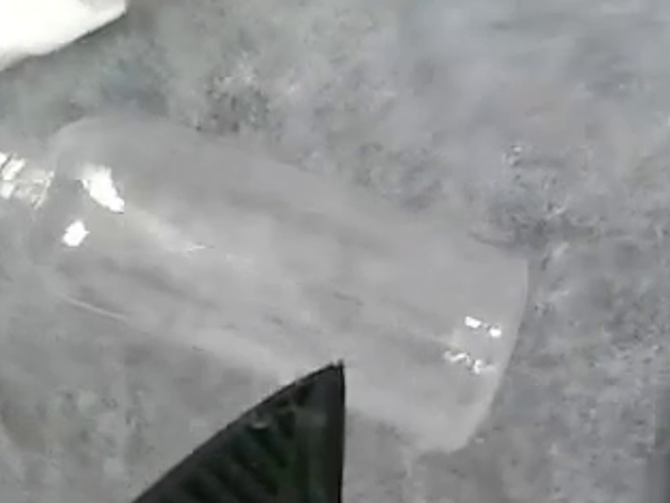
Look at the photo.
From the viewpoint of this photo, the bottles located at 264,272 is 9 in away.
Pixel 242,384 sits 9 in from the camera.
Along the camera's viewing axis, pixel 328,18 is 8 in out.
